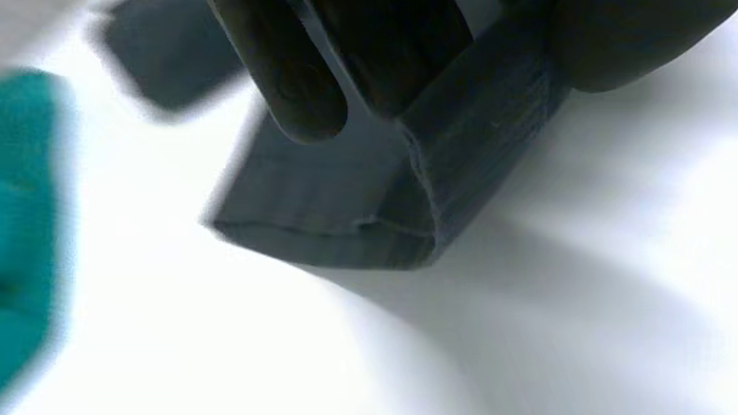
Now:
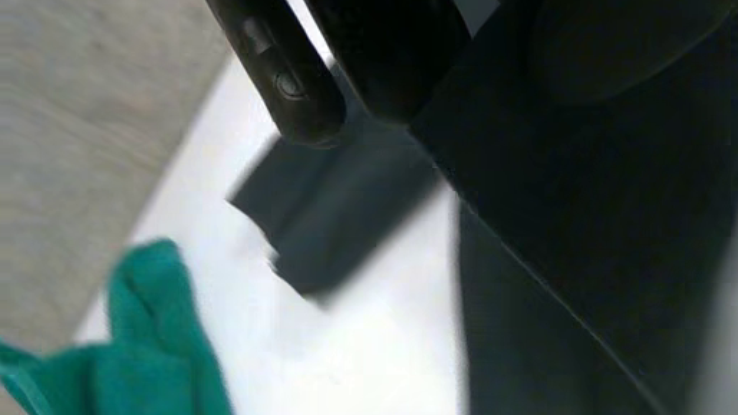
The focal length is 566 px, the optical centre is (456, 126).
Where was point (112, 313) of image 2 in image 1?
out of view
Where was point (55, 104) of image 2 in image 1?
out of view
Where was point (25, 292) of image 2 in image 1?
out of view
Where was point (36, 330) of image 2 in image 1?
out of view
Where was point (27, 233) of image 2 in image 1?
out of view
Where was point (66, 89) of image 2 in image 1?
out of view
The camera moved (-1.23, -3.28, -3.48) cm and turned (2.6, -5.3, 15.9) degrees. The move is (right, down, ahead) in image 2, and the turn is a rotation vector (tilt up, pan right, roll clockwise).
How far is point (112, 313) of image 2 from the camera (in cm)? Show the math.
In image 1: out of view, so can't triangulate
Estimated depth ~ 48.6 cm
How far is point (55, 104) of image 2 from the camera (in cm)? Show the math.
In image 1: out of view, so can't triangulate
Estimated depth ~ 68.4 cm
